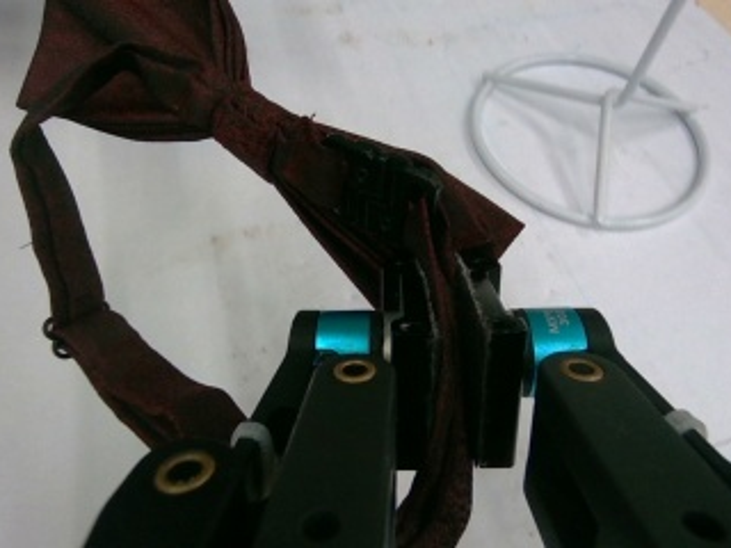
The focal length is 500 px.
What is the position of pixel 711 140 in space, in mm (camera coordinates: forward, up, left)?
(280, 78, -203)

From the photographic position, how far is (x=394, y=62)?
313 mm

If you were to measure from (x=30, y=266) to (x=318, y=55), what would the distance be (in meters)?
0.20

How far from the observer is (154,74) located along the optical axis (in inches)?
3.97

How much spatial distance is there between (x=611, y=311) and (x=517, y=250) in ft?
0.17

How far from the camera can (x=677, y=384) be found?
0.20m

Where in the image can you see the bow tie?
(245, 126)

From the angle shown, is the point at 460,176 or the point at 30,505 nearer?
the point at 30,505

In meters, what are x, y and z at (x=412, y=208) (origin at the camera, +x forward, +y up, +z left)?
(0.086, 0.011, -0.008)

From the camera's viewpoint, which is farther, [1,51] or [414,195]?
[1,51]

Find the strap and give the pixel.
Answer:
(74, 309)

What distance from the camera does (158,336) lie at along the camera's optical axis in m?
0.21

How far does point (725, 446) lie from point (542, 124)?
0.614 feet

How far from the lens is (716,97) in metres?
0.30

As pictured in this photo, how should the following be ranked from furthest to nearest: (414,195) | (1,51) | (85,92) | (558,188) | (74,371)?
1. (1,51)
2. (558,188)
3. (74,371)
4. (85,92)
5. (414,195)

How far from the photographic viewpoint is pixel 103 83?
105mm

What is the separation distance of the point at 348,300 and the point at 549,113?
0.17 m

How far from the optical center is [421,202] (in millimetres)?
85

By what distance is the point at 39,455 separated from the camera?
0.19 meters
